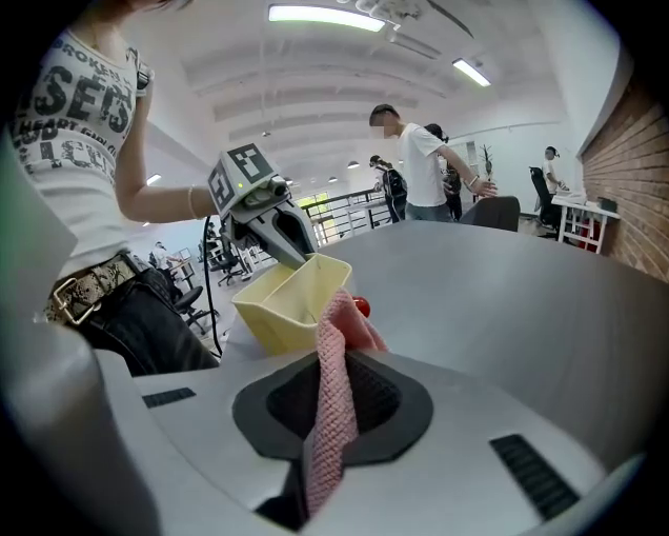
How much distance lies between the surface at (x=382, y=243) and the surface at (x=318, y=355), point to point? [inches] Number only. 19.7
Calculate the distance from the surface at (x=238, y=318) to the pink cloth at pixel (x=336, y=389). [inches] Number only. 12.6
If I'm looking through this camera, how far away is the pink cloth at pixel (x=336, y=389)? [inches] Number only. 2.9
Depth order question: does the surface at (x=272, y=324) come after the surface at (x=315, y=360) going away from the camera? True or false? True.
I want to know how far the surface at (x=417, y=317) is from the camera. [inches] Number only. 8.0
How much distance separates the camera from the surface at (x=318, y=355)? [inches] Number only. 3.4
